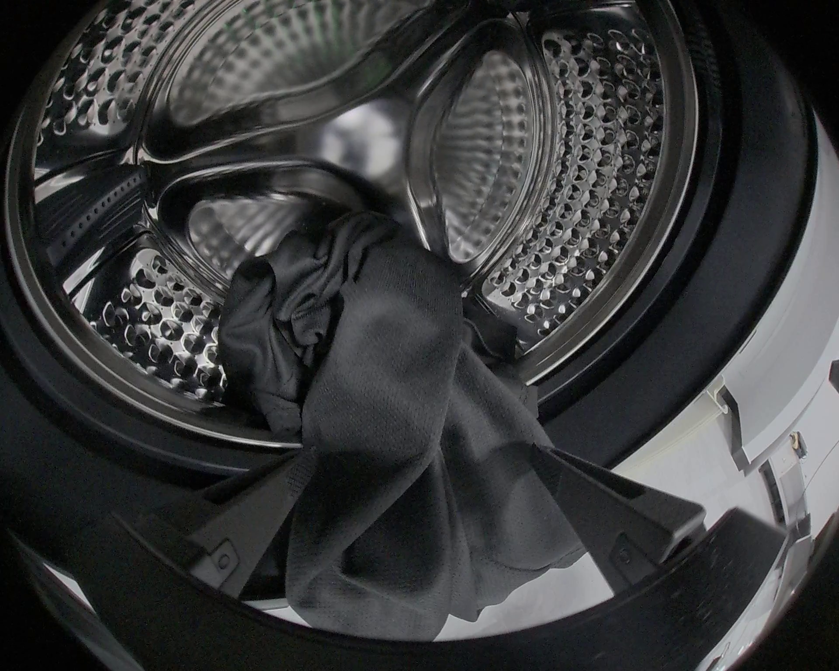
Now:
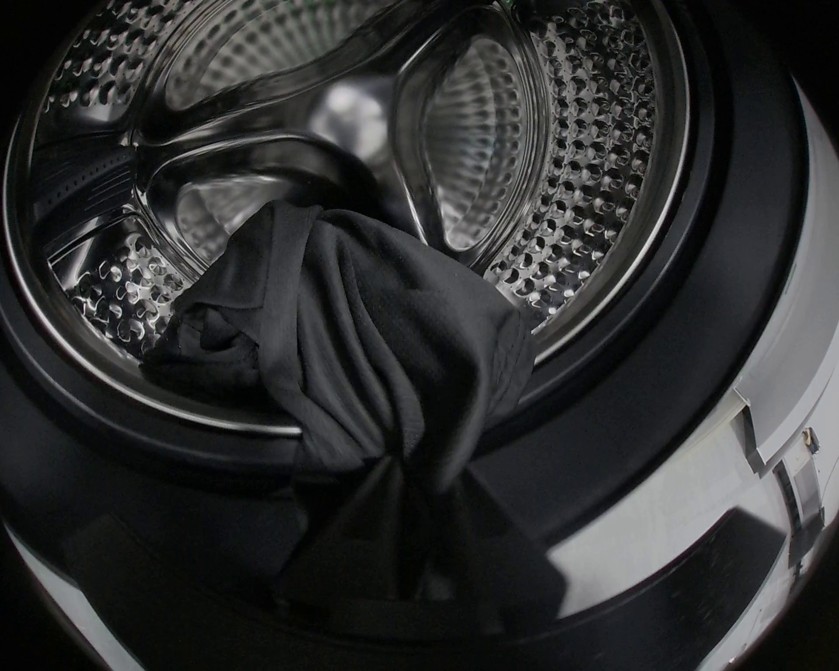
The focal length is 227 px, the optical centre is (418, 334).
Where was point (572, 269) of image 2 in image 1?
[565, 288]
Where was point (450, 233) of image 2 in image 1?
[453, 243]
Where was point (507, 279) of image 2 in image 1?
[505, 292]
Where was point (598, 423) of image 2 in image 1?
[568, 438]
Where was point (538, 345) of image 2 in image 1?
[528, 372]
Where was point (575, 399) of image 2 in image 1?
[553, 417]
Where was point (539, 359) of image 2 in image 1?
[527, 385]
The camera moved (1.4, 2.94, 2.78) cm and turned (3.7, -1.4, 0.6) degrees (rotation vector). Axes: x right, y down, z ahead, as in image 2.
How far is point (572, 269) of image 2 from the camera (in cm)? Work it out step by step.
In image 1: (565, 288)
Lens distortion: too large to triangulate
Depth by eye ≈ 21.1 cm
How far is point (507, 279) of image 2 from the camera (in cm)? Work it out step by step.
In image 1: (505, 292)
Lens distortion: small
With the camera's turn undone = (505, 292) rotated by (-3.7, 1.4, -0.6) degrees = (510, 306)
Parallax in y = 306 − 279 = 27 px
Pixels from centre = 306 − 334 = -28 px
Depth = (focal length × move down − pixels from centre × move ahead) / parallax = (227 × 2.94 − (-28) × 2.78) / 27 = (667.38 − (-77.84)) / 27 = 745.22 / 27 = 27.6 cm
